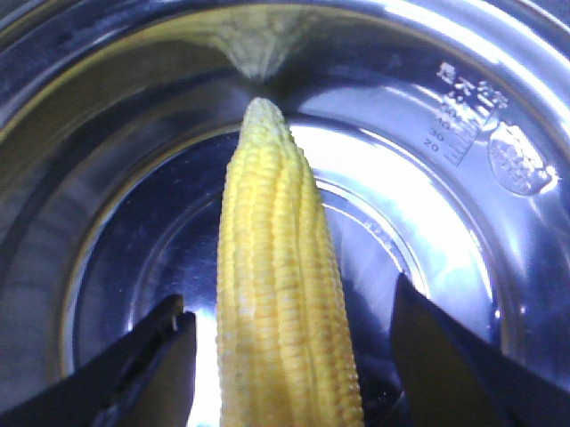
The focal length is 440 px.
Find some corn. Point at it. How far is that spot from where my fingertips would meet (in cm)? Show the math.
Where the fingertips would meet: pixel (293, 323), depth ≈ 11.7 cm
Corn: pixel (286, 358), depth ≈ 10.8 cm
Ahead = object depth − fingertip depth = 10.8 − 11.7 = -0.9 cm
Right of the fingertips ≈ -0.2 cm
Down from the fingertips ≈ 0.6 cm
Straight-line distance = √(ahead² + right² + down²) = √((-0.9)² + (-0.2)² + 0.6²) = 1.1 cm
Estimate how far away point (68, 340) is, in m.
0.185
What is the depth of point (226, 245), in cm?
12.8
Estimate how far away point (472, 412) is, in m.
0.070
